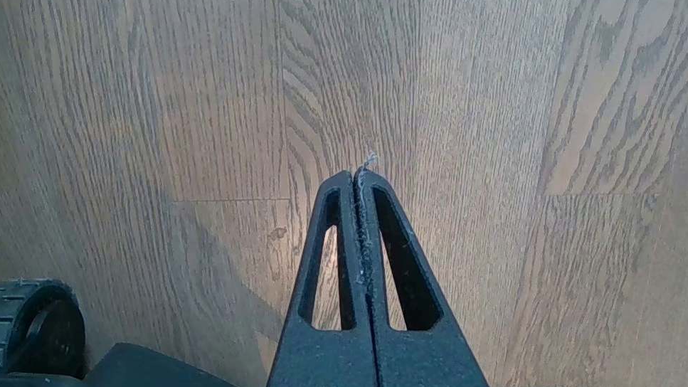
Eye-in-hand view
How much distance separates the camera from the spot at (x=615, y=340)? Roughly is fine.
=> Measured from the camera, the spot at (x=615, y=340) is 538 mm away.
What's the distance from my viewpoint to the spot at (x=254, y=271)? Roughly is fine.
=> Seen from the camera, the spot at (x=254, y=271) lies at a depth of 500 mm.
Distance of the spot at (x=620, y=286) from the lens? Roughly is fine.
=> Relative to the camera, the spot at (x=620, y=286) sits at a depth of 511 mm.
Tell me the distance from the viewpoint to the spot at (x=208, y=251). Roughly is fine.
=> The distance between the camera and the spot at (x=208, y=251) comes out to 491 mm.
